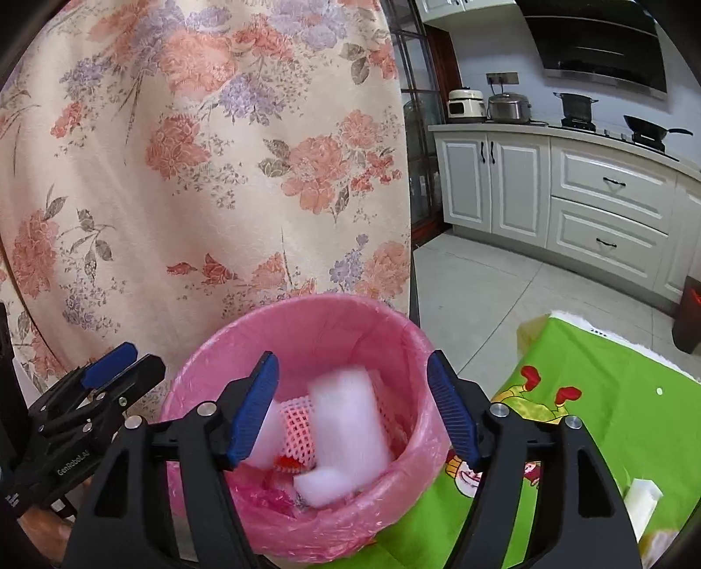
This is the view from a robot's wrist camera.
camera range to the surface at (x=553, y=215) = 1115 millimeters
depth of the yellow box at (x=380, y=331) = Can't see any yellow box
the surface at (x=545, y=271) camera distance = 1266 millimeters
pink bag in frame = Yep
